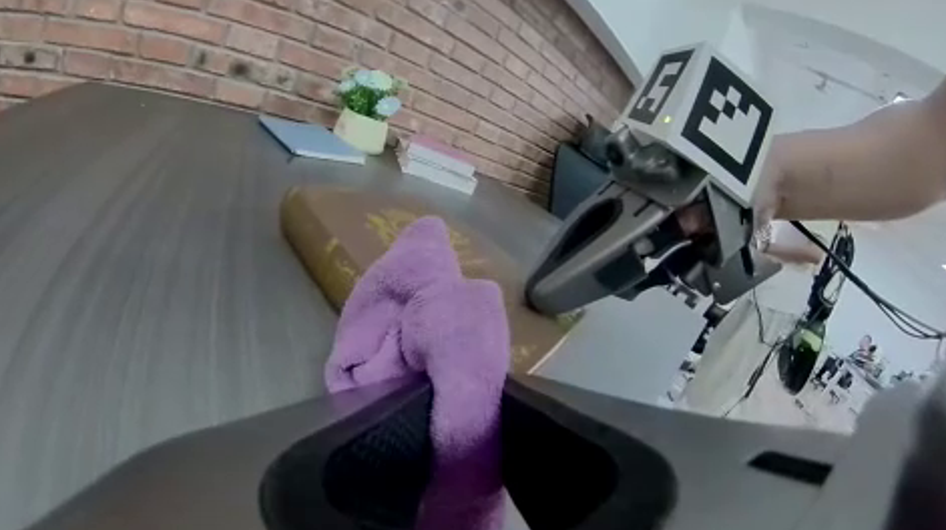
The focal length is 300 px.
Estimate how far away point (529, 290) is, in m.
0.201
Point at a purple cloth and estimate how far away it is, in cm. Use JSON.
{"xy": [412, 318], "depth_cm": 9.7}
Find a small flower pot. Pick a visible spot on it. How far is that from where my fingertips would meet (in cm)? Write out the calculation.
Where the fingertips would meet: pixel (475, 367), depth ≈ 11.0 cm
Small flower pot: pixel (362, 133), depth ≈ 62.3 cm
Ahead = object depth − fingertip depth = 62.3 − 11.0 = 51.3 cm
Right of the fingertips ≈ -20.7 cm
Down from the fingertips ≈ -25.8 cm
Total distance = √(ahead² + right² + down²) = √(51.3² + (-20.7)² + (-25.8)²) = 61.0 cm
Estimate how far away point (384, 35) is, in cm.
67.1
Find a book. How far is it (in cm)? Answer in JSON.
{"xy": [430, 171], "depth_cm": 64.9}
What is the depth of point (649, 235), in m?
0.161
